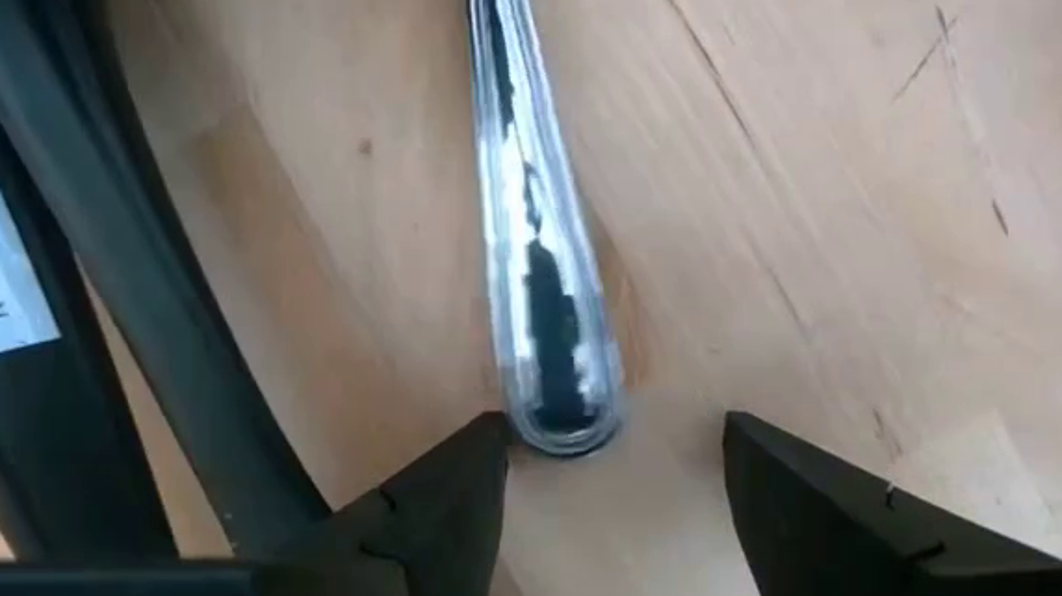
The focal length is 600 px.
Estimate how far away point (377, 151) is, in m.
0.105
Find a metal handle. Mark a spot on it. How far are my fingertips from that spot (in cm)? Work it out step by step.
Where the fingertips would meet: pixel (619, 445), depth ≈ 11.0 cm
Metal handle: pixel (552, 336), depth ≈ 10.4 cm
Forward = object depth - fingertip depth = 10.4 - 11.0 = -0.6 cm
Right of the fingertips ≈ -1.2 cm
Down from the fingertips ≈ -2.0 cm
Total distance = sqrt(forward^2 + right^2 + down^2) = sqrt((-0.6)^2 + (-1.2)^2 + (-2.0)^2) = 2.4 cm
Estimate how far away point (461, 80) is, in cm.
10.4
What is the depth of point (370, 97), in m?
0.104
